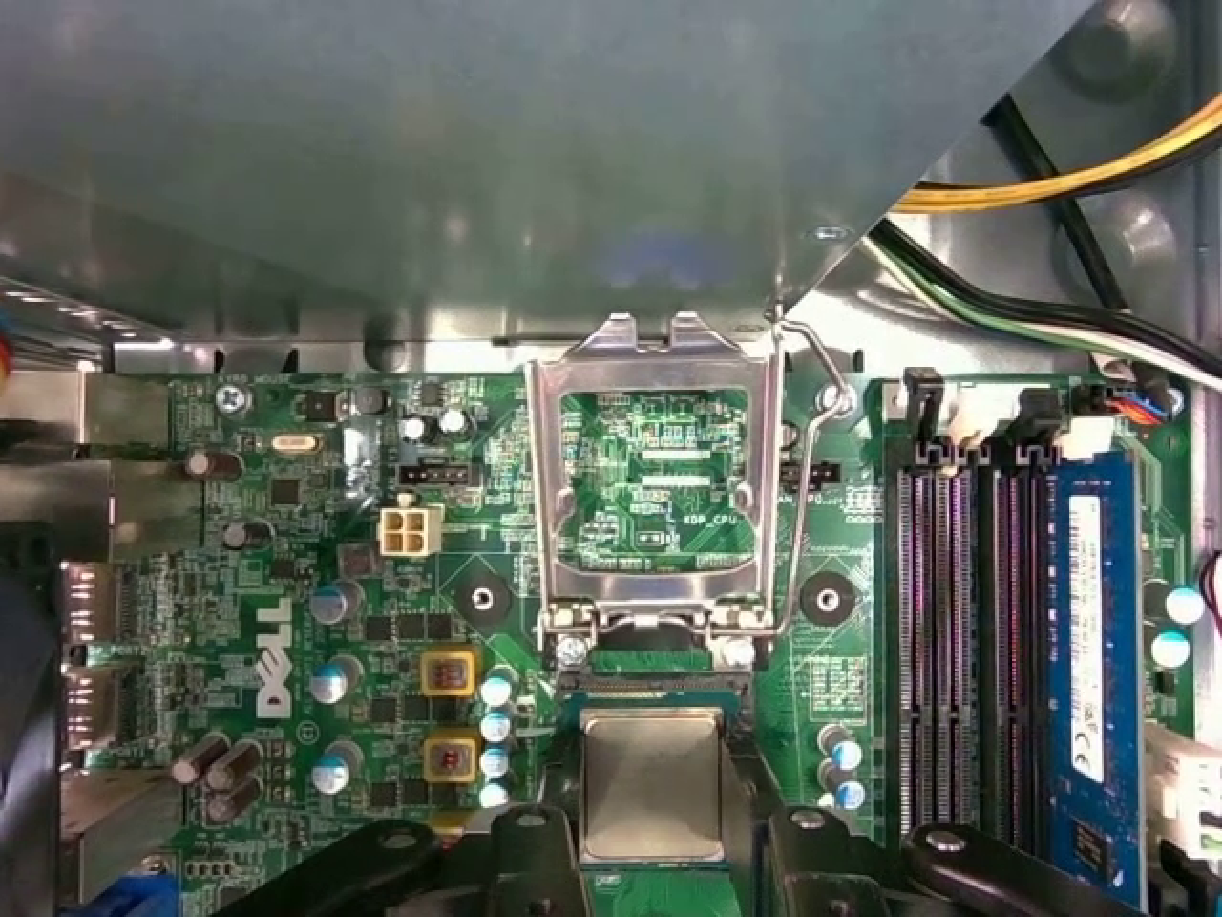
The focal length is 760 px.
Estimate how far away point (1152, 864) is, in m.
0.149
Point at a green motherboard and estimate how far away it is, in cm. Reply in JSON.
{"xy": [289, 554], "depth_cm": 16.5}
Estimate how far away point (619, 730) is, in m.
0.155
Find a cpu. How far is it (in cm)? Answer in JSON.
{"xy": [653, 784], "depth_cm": 15.4}
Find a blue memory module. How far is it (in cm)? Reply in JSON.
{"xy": [1083, 652], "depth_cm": 14.3}
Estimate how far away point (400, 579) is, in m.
0.165
